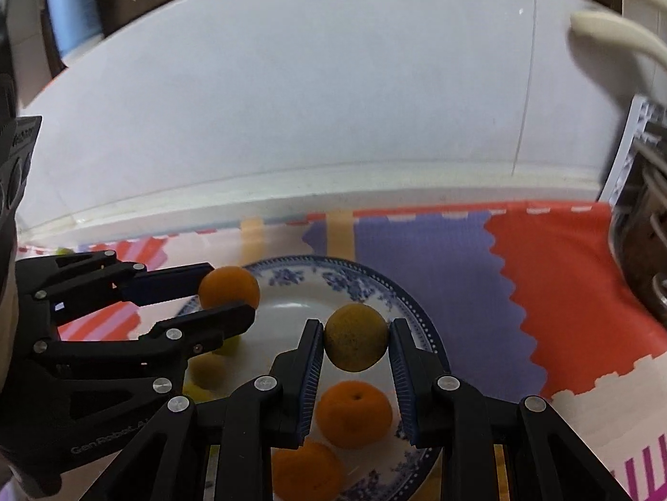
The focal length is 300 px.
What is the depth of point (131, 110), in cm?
19.9
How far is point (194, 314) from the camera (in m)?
0.114
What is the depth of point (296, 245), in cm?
26.8
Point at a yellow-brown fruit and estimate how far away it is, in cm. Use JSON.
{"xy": [356, 338], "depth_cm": 10.5}
